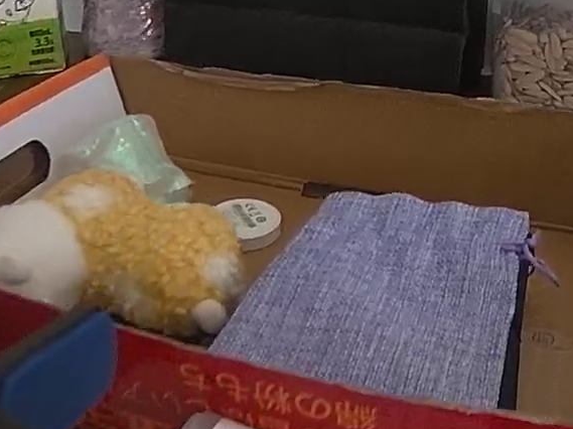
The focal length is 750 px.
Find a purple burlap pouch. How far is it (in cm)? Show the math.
Position in the image: (396, 293)
Opposite edges: (261, 275), (517, 312)
Size in pixels = √((517 − 261)² + (312 − 275)²) = 259 px
Actual size ≈ 9.6 cm
Depth = focal length × actual size ÷ size in pixels = 750 × 9.6 ÷ 259 = 27.8 cm
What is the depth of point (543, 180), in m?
0.39
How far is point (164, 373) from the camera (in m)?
0.21
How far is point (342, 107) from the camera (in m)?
0.41
